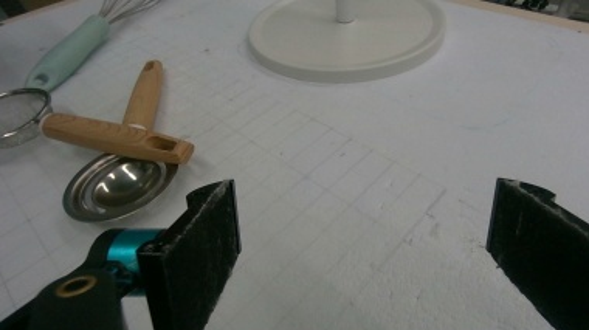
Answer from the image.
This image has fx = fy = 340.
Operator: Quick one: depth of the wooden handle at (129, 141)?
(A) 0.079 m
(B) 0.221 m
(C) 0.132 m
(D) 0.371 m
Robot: B
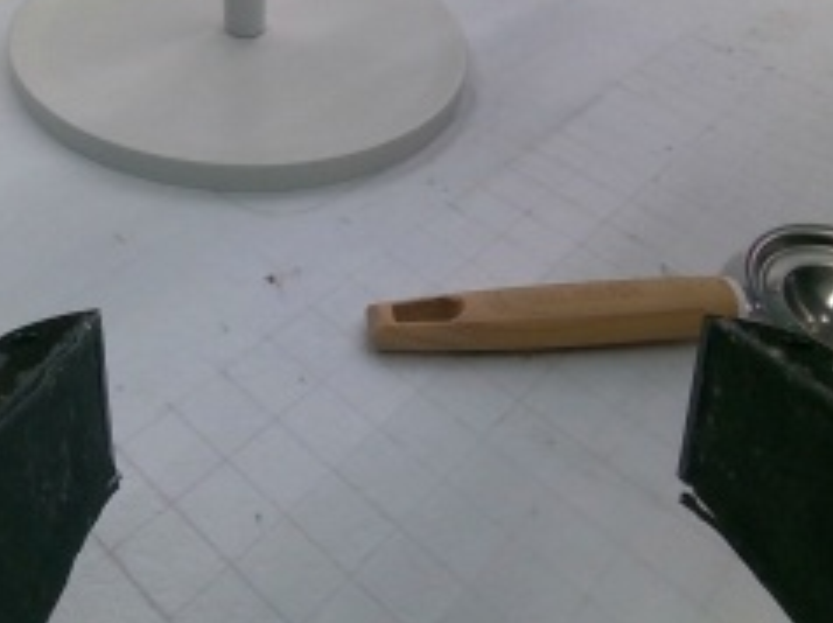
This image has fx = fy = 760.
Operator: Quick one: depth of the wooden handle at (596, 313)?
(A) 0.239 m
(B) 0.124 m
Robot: A
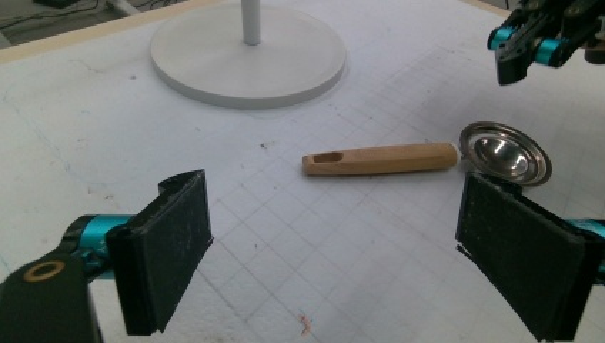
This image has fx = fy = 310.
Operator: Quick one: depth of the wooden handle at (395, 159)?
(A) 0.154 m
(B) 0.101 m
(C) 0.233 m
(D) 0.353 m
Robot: C
